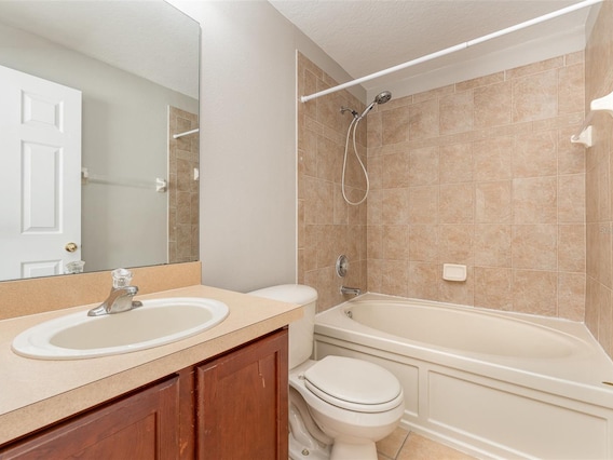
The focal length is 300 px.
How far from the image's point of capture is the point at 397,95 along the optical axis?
2575mm

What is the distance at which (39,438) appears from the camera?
17.0 inches

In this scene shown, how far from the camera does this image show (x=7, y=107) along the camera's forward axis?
79 centimetres

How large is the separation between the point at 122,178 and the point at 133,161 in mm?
81

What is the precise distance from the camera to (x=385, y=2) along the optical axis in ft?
5.46

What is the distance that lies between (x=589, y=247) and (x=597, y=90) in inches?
34.4

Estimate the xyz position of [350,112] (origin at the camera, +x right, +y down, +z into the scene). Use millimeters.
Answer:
(341, -935, 2428)

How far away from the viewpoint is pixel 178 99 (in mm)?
1236

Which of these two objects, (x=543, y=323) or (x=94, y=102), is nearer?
(x=94, y=102)

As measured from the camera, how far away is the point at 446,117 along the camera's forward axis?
2.39m

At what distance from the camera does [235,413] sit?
0.75 metres

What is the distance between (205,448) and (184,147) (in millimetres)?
1048

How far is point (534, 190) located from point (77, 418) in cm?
256

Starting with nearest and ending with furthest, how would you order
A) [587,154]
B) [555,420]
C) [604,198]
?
[555,420] → [604,198] → [587,154]

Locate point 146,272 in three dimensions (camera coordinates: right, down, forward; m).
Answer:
(-0.59, 0.16, 1.08)

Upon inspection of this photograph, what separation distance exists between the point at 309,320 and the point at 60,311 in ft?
3.37

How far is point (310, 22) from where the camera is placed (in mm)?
1809

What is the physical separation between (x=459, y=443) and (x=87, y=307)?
1.74 meters

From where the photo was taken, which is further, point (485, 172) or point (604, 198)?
point (485, 172)

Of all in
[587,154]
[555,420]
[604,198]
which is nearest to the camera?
[555,420]

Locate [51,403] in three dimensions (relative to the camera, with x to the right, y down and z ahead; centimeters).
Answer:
(-39, 26, 44)

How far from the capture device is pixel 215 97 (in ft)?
4.53

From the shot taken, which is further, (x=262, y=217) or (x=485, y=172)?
(x=485, y=172)
